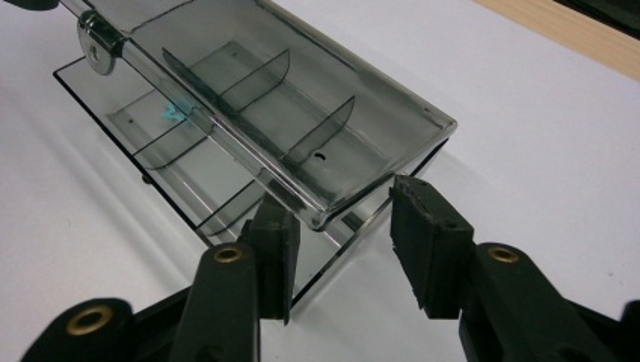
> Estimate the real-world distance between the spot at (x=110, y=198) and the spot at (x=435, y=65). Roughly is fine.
roughly 25 cm
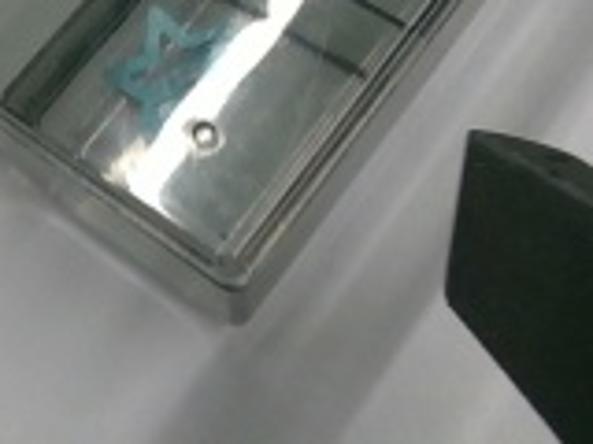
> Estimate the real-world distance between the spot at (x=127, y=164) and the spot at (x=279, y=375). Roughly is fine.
roughly 5 cm
